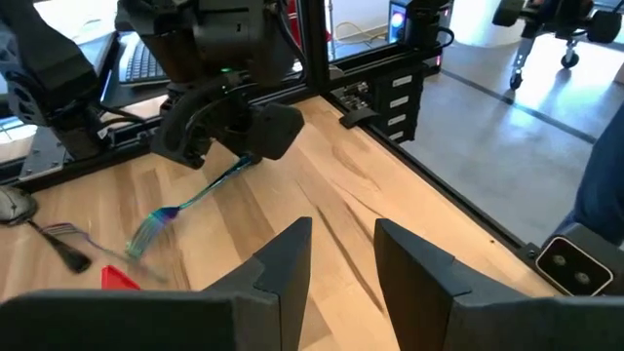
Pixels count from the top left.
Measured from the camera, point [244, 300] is 3.7 cm away.
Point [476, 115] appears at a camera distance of 202.7 cm.
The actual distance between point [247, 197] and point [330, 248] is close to 12.6 cm.
